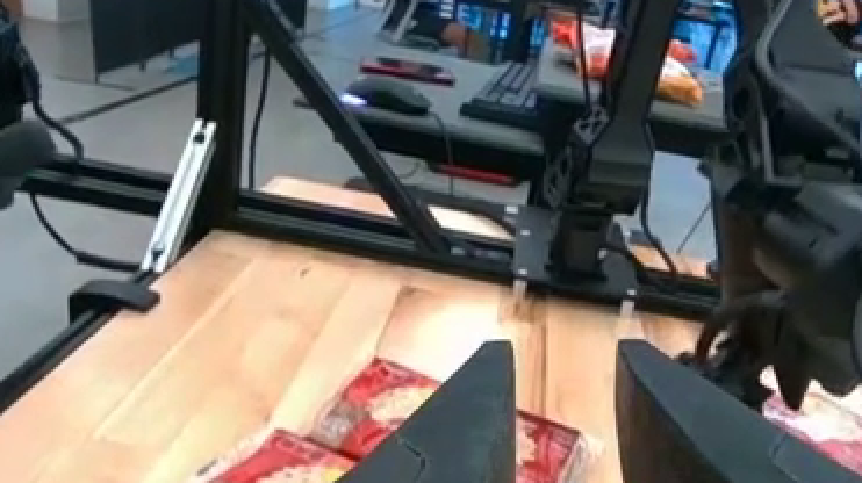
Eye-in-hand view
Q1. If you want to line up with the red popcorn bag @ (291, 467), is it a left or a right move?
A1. left

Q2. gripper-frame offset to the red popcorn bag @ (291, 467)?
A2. left: 5.2 in, then down: 8.8 in, then forward: 10.4 in

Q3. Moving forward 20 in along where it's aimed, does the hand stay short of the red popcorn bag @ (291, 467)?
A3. no

